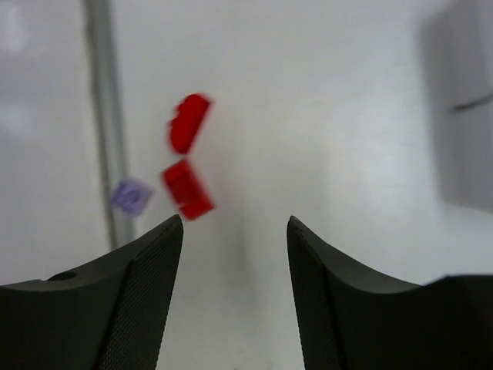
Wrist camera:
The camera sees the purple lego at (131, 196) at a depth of 12.8 inches.
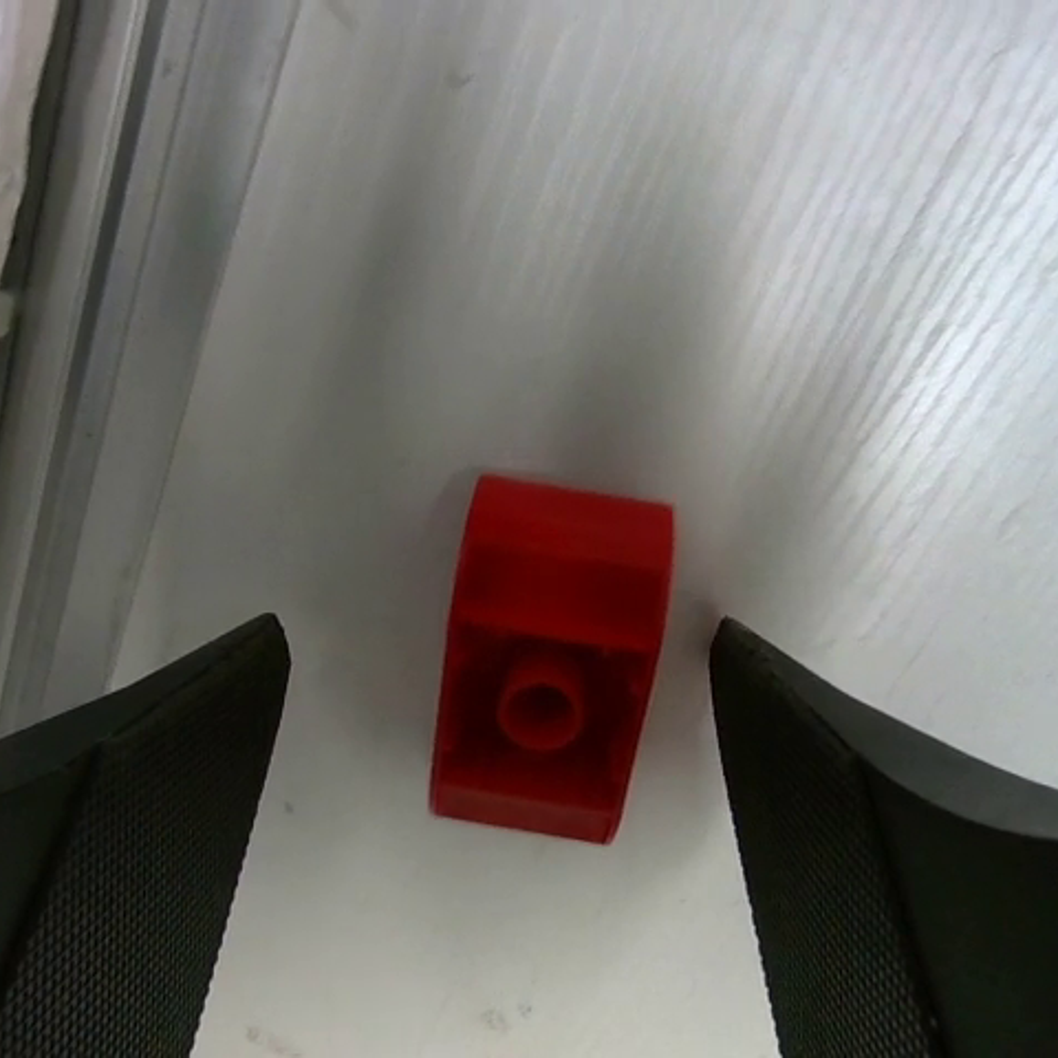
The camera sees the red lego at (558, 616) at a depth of 5.0 inches.
